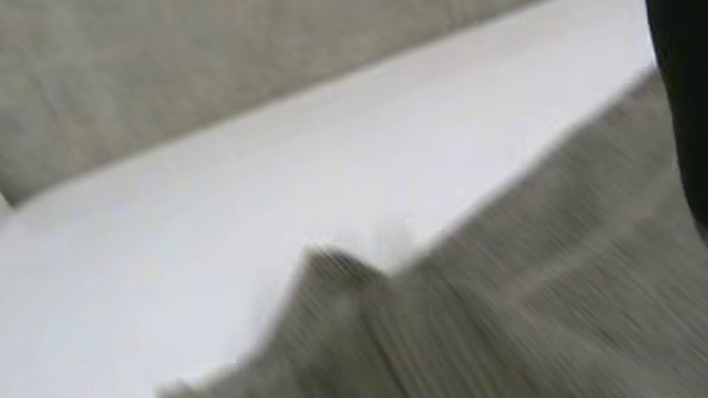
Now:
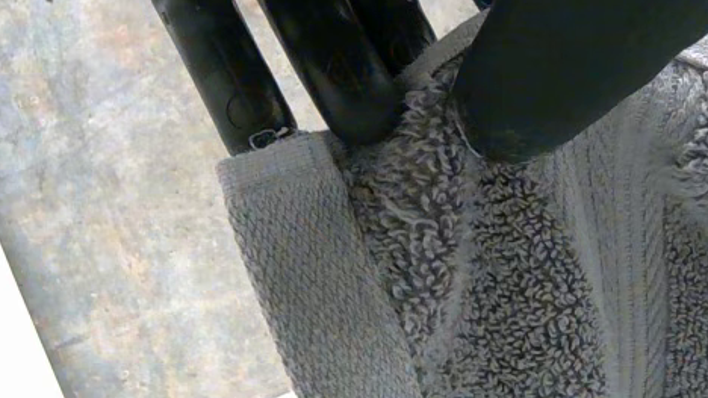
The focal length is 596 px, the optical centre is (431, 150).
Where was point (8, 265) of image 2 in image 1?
out of view
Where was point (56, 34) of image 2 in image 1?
out of view
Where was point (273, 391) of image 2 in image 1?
[168, 137]
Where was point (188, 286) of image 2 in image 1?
[75, 38]
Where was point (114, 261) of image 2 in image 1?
out of view
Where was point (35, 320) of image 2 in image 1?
out of view
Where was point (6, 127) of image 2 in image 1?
out of view
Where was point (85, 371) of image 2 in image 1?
out of view
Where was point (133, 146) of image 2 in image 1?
out of view
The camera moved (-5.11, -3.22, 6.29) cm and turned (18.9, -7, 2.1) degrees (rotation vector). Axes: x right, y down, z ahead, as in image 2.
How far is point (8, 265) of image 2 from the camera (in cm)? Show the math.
Match in image 1: out of view, so can't triangulate
Depth by eye: about 58.7 cm
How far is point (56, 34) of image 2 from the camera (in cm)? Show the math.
Match in image 1: out of view, so can't triangulate
Depth by eye: about 59.7 cm
